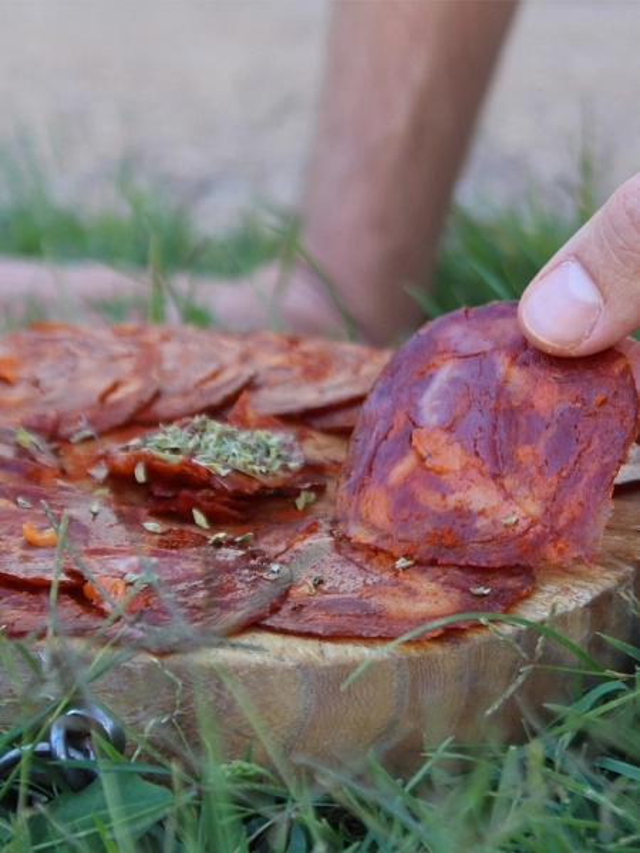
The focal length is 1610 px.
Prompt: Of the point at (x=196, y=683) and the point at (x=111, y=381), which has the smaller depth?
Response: the point at (x=196, y=683)

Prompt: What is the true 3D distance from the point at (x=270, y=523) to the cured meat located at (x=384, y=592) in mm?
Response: 37 mm

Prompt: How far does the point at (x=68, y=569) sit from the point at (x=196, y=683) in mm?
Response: 36 mm

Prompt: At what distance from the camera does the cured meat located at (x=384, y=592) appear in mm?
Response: 311 mm

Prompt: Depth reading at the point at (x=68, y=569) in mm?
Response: 307 mm

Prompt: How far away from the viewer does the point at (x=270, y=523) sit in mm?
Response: 337 mm

